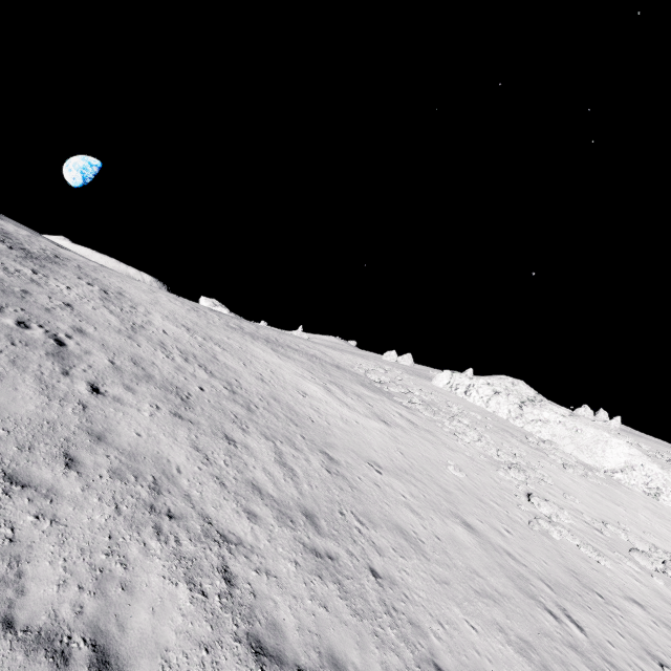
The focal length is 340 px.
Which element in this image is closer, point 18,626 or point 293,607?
point 18,626

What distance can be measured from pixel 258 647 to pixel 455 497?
12.8 m

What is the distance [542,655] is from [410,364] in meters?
61.9

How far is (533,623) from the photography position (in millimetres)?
10477

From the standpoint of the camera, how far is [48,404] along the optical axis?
827 centimetres

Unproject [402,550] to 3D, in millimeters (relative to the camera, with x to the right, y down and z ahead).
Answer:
(2087, 6753, 10516)

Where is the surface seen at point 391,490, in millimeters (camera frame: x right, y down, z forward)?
(2326, 6414, 13914)

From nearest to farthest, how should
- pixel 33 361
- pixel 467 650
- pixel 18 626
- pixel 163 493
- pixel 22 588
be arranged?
pixel 18 626 < pixel 22 588 < pixel 163 493 < pixel 467 650 < pixel 33 361

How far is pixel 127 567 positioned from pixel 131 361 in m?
9.02

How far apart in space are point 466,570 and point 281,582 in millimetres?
7358

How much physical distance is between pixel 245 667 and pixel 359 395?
20.2m

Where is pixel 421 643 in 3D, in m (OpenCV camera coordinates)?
(1.98, 7.06, 7.70)

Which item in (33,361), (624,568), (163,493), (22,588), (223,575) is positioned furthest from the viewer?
(624,568)

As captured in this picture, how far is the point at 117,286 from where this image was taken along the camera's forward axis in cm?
2534

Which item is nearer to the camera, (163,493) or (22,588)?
(22,588)

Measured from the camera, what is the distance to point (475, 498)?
17.0 metres

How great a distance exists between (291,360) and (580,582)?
21.1m

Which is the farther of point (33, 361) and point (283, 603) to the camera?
point (33, 361)

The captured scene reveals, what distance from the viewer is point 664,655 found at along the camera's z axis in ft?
40.1

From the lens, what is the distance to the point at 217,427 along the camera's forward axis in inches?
460

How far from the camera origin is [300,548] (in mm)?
8359

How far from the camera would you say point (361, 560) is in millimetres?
9164

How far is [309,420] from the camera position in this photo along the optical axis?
16625 mm
